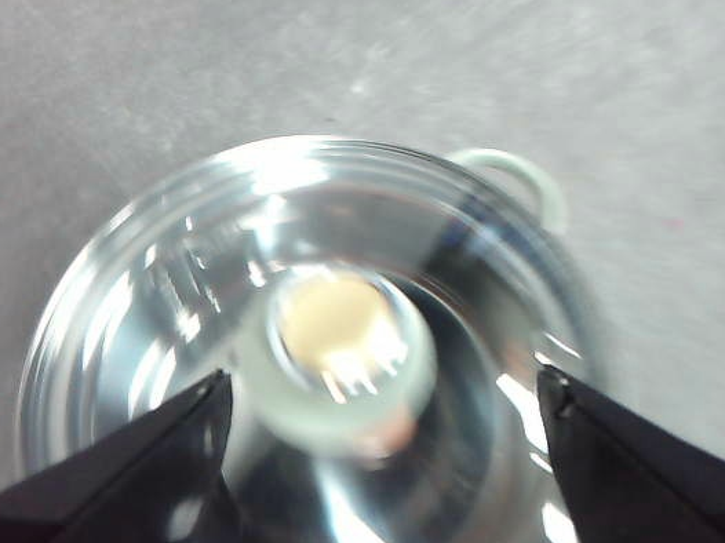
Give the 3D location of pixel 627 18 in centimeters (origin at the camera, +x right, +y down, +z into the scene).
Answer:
(23.9, -22.9, 55.6)

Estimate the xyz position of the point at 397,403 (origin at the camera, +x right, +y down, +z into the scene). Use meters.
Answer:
(0.013, 0.047, 0.222)

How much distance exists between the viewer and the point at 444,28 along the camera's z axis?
0.54 metres

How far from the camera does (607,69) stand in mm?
528

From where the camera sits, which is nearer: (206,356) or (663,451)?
(663,451)

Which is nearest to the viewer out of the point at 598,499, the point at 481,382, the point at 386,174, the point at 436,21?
the point at 598,499

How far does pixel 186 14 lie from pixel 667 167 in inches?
16.29

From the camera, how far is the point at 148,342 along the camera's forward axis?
0.983 feet

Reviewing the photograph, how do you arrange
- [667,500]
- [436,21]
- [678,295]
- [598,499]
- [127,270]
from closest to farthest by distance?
[667,500] < [598,499] < [127,270] < [678,295] < [436,21]

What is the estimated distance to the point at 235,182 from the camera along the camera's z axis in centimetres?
30.3

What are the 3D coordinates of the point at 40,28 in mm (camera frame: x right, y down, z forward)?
(-261, -198, 518)

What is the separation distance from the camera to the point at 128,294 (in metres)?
0.28

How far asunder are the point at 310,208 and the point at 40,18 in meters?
0.36

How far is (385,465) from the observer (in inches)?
14.28

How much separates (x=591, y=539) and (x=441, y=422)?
26.5 cm

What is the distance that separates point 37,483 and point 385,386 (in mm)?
143

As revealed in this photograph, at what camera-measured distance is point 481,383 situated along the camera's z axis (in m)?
0.36

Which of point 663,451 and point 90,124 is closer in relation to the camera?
point 663,451

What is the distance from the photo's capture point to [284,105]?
48.9 cm

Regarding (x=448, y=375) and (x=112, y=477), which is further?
(x=448, y=375)

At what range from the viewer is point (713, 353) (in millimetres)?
423

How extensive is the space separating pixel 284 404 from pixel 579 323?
0.465 ft

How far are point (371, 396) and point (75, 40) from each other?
1.442ft
